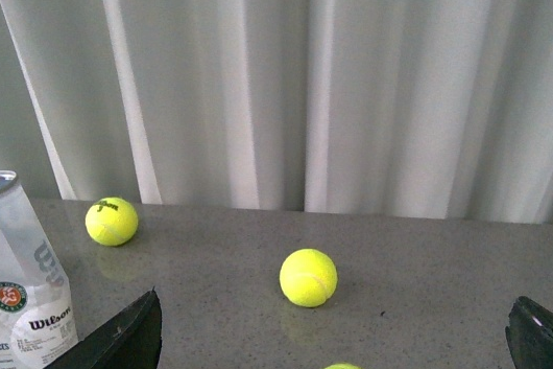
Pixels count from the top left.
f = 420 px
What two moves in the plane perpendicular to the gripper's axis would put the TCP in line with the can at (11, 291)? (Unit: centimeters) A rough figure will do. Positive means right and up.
-21, -13
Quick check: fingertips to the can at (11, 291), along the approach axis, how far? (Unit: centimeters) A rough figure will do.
15
